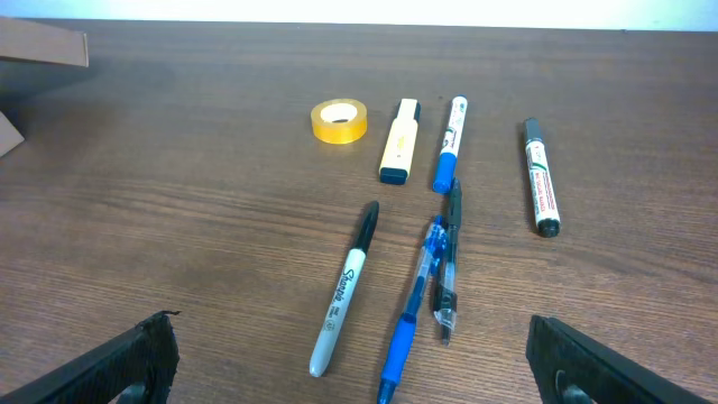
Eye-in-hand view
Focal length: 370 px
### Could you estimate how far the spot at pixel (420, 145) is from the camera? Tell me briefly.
354 mm or so.

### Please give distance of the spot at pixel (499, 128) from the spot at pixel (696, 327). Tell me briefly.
Somewhere around 219 mm.

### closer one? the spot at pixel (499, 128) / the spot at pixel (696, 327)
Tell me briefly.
It looks like the spot at pixel (696, 327) is nearer.

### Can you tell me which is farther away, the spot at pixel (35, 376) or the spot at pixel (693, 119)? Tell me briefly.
The spot at pixel (693, 119) is further.

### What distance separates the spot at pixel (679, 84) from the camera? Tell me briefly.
405 mm from the camera.

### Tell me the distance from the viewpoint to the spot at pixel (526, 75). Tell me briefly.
It's 436 mm away.

